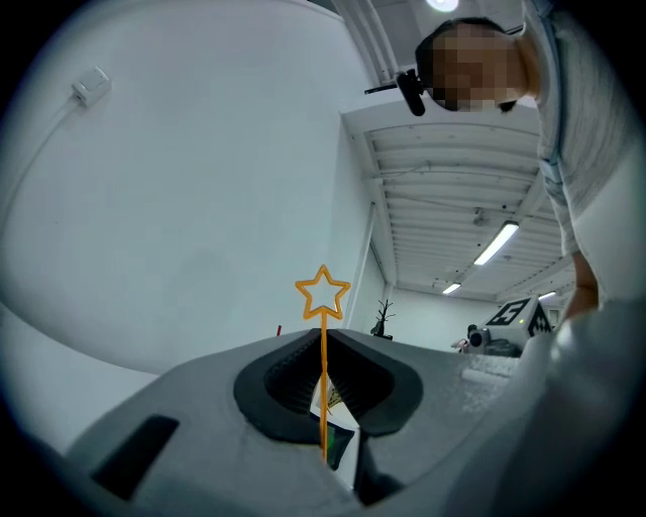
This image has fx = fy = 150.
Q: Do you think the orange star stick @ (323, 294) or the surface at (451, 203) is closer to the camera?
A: The orange star stick @ (323, 294) is nearer.
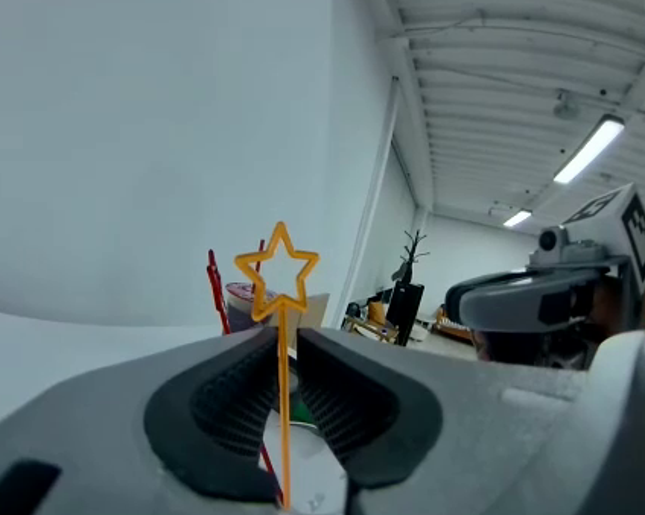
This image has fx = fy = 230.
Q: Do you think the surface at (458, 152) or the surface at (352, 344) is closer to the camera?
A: The surface at (352, 344) is nearer.
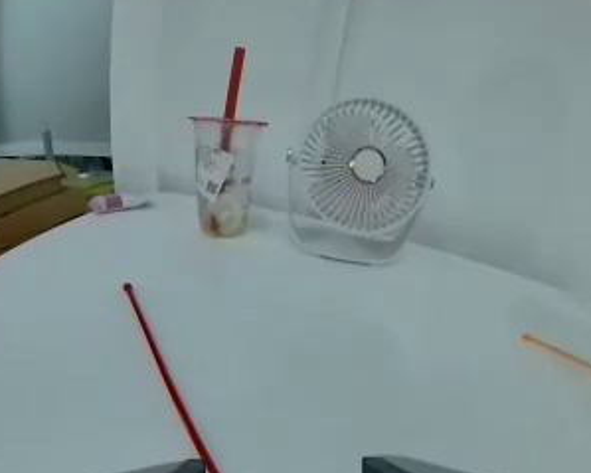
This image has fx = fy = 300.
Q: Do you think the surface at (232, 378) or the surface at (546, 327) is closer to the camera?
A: The surface at (232, 378) is nearer.
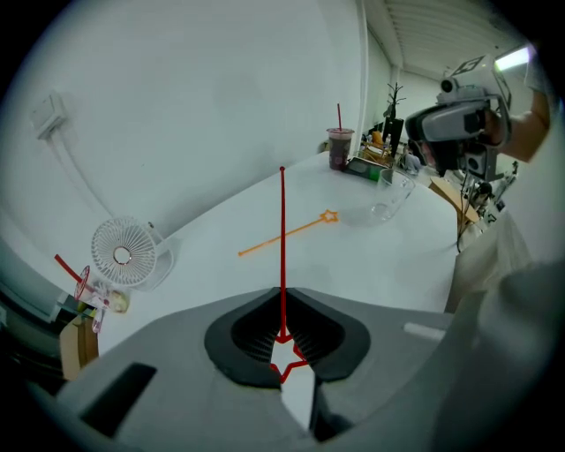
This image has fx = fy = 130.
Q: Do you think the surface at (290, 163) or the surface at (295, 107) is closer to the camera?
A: The surface at (295, 107) is nearer.
